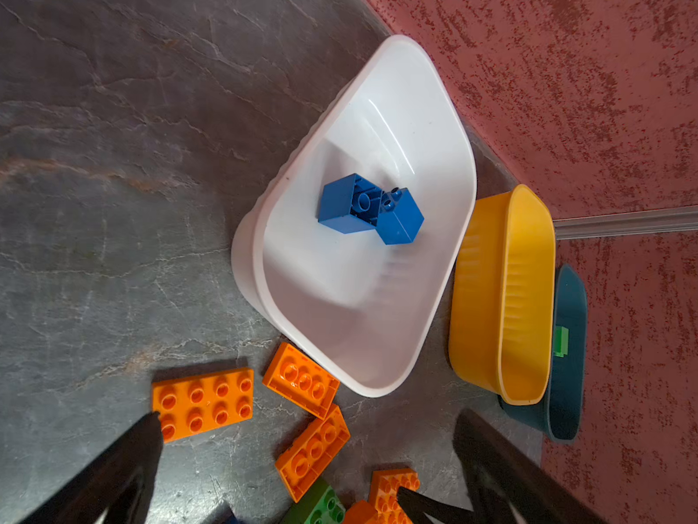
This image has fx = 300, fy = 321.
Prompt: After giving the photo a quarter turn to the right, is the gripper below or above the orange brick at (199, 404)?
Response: below

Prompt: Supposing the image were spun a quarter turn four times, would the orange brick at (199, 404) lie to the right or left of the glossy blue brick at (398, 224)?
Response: left

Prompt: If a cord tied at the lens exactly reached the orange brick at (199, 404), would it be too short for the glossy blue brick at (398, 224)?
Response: yes

